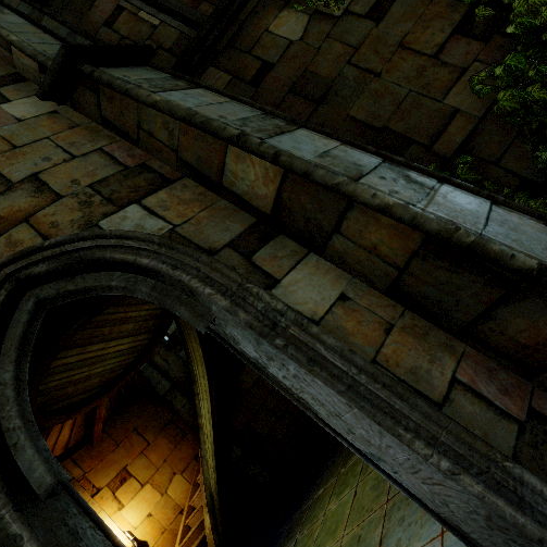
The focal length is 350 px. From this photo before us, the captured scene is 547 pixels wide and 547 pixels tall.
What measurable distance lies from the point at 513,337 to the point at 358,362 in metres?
1.01

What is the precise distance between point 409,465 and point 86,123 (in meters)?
4.10

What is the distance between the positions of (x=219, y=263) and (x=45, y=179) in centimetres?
177

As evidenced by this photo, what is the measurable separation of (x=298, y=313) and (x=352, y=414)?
71 cm

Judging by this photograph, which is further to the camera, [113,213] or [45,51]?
[45,51]

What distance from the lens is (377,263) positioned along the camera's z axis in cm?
254

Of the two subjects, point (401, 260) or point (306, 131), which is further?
point (306, 131)

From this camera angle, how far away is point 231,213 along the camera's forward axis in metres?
2.96

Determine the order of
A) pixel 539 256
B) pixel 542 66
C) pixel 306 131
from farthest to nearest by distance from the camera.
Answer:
1. pixel 542 66
2. pixel 306 131
3. pixel 539 256

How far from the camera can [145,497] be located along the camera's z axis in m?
8.92

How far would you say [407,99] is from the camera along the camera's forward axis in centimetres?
426

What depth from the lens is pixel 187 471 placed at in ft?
31.8

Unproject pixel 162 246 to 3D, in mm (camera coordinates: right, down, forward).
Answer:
(-814, -196, 2490)

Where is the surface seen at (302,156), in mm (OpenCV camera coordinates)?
(204, -853, 2585)

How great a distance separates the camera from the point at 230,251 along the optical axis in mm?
2650

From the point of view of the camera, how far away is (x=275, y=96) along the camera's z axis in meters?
4.69

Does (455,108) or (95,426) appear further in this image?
(95,426)

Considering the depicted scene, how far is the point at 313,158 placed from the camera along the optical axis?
102 inches

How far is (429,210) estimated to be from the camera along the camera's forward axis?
7.53 feet

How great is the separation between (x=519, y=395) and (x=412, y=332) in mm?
715

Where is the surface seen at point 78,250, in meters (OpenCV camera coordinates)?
(-1.41, -0.16, 2.43)

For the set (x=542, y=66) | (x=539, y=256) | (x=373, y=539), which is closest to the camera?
(x=539, y=256)

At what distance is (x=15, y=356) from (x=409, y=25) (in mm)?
5418
